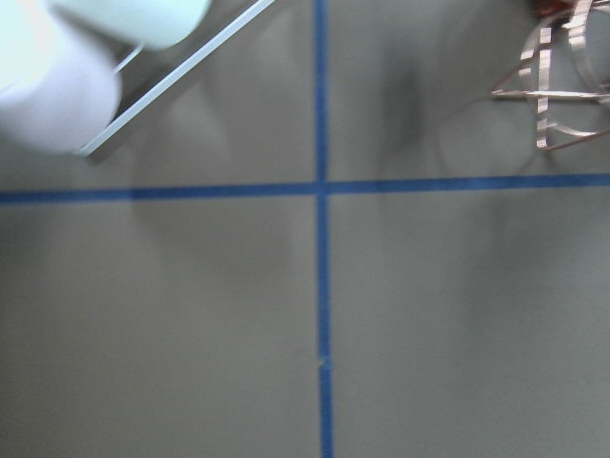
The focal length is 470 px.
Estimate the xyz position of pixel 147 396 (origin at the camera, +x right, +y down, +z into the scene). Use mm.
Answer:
(-123, 131, 362)

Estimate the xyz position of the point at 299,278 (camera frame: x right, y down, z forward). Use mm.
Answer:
(-4, 38, 363)

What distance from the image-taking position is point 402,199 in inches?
14.32

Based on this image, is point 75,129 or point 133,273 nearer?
point 75,129

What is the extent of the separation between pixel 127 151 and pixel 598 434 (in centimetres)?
43.1

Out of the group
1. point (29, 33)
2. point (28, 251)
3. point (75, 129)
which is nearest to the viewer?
point (29, 33)

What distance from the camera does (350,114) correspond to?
363 mm

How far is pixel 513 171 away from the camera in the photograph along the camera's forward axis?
364 millimetres

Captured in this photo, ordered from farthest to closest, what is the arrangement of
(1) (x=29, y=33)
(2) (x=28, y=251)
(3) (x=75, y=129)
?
(2) (x=28, y=251) > (3) (x=75, y=129) > (1) (x=29, y=33)

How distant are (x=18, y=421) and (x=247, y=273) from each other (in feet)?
0.706

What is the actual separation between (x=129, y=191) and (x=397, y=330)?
0.235 metres

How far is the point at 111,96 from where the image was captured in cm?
27.4

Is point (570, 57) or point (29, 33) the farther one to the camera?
point (570, 57)

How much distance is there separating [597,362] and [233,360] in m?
0.286

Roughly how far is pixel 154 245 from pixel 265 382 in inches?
5.43

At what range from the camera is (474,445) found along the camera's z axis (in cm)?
36.5

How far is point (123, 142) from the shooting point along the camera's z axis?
361 mm

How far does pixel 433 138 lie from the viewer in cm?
36.4

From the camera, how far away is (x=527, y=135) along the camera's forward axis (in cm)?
36.4

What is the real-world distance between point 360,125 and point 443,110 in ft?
0.215

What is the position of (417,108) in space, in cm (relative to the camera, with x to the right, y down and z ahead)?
(8.7, -9.3, 36.4)

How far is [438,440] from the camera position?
14.35 inches
